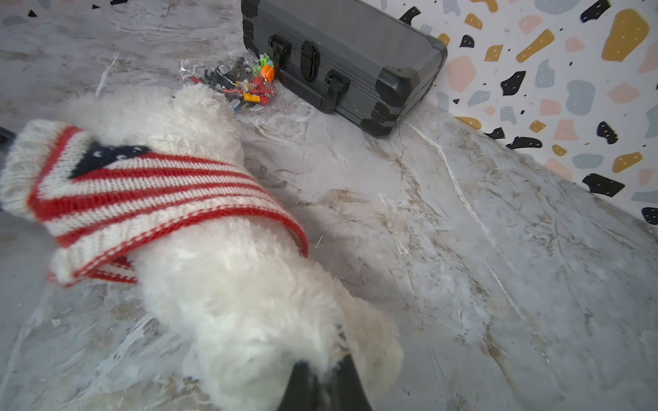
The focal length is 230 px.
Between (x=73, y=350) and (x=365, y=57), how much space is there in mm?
431

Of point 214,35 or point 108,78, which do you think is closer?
point 108,78

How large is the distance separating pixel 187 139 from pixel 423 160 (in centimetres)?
35.0

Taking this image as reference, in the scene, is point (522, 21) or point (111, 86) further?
point (522, 21)

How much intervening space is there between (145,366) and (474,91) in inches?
24.83

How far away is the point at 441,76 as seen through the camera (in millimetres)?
486

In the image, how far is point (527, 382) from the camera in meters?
0.235

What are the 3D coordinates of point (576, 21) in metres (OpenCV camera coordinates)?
(0.383, -0.256, 0.351)

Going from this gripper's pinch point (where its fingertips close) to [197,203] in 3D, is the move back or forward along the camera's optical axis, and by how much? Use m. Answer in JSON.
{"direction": "forward", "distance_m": 0.021}

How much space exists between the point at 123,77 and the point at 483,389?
0.606m

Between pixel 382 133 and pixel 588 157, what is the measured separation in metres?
0.401

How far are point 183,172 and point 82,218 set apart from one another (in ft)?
0.150

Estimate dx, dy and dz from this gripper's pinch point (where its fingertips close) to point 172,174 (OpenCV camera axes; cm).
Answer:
(-8.1, -6.5, 3.2)

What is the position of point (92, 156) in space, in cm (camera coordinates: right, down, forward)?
(-12.5, -2.3, 12.5)

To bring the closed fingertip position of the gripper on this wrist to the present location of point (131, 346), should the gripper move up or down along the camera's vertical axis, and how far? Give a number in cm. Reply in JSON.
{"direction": "down", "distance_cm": 6.3}

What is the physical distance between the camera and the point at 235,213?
117 mm

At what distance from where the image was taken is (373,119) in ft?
1.207

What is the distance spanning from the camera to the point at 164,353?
0.196 meters

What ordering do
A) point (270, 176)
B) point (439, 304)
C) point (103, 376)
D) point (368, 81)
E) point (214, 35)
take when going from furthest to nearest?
1. point (214, 35)
2. point (368, 81)
3. point (270, 176)
4. point (439, 304)
5. point (103, 376)

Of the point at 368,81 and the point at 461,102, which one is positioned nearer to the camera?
the point at 368,81

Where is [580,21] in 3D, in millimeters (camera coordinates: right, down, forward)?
(386, -255, 348)

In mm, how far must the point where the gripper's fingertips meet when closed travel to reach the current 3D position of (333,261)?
172

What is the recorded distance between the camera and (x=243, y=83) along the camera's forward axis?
36.2 centimetres

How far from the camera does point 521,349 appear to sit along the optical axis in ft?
0.825

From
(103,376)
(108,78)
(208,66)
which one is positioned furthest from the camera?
(208,66)

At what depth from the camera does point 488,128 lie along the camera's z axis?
49.3 cm

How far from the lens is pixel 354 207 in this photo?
0.312 m
